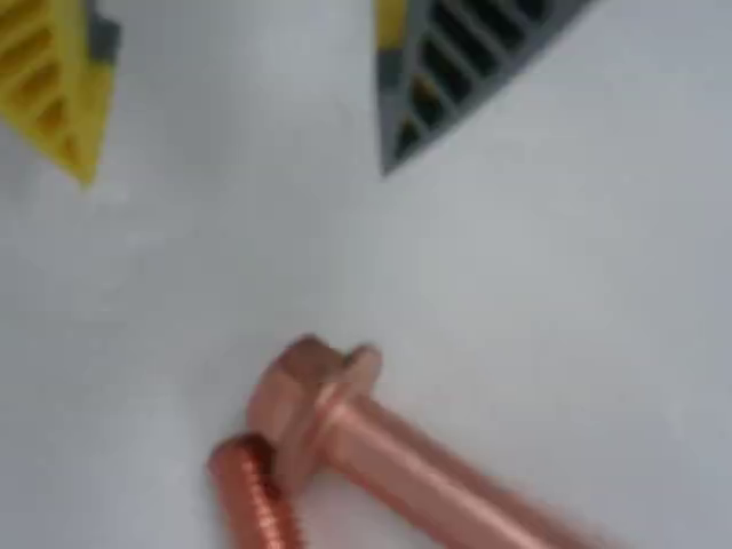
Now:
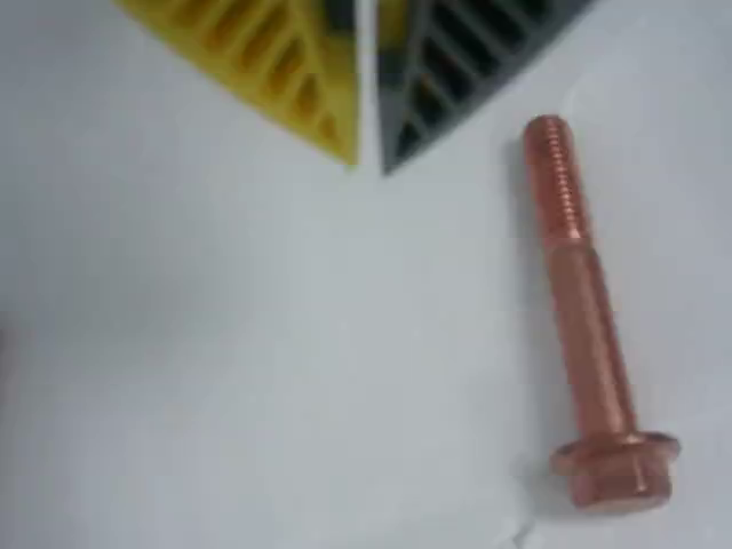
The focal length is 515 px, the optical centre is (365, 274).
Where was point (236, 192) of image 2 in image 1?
out of view
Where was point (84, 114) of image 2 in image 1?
out of view
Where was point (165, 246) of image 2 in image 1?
out of view
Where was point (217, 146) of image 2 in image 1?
out of view
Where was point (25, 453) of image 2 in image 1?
out of view
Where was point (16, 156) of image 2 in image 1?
out of view
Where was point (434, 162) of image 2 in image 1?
[116, 192]
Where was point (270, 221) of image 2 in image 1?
out of view
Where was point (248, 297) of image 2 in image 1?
out of view
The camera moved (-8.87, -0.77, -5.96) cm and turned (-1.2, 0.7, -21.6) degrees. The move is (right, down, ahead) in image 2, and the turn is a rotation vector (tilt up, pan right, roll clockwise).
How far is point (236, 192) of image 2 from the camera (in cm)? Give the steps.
In image 1: out of view, so can't triangulate
Depth by eye ≈ 20.4 cm
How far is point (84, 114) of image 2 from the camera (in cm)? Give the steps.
In image 1: out of view, so can't triangulate
Depth by eye ≈ 19.5 cm
